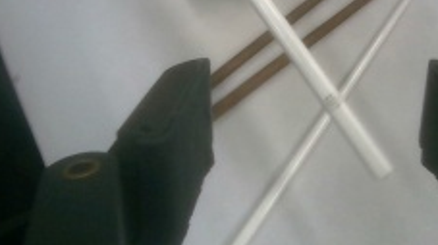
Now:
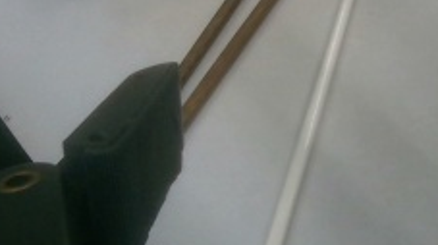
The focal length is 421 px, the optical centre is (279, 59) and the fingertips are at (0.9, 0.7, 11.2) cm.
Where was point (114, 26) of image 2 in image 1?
[142, 27]
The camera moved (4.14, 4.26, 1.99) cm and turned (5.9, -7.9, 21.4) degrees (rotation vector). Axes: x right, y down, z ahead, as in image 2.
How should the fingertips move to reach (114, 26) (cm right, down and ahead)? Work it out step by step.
Match in image 1: (142, 27)
Lens distortion: small
Without the rotation = (142, 27) rotated by (-5.9, 7.9, -21.4) degrees = (208, 110)
Parallax in x = 208 - 114 = 94 px
Pixels from centre = 208 - 279 = -71 px
Depth = (focal length * move right - pixels from centre * move ahead) / parallax = (421 * 4.14 - (-71) * 1.99) / 94 = (1742.94 - (-141.29)) / 94 = 1884.23 / 94 = 20.0 cm
Right of the camera = (x - centre x) * depth / focal length = (114 - 279) * 20.0 / 421 = -7.8 cm
Down from the camera = (y - centre y) * depth / focal length = (26 - 59) * 20.0 / 421 = -1.6 cm
From the fingertips = (right, down, depth) - fingertips = (-7.8, -1.6, 20.0) - (0.9, 0.7, 11.2) = (-8.7, -2.3, 8.8) cm
Between the fingers? no
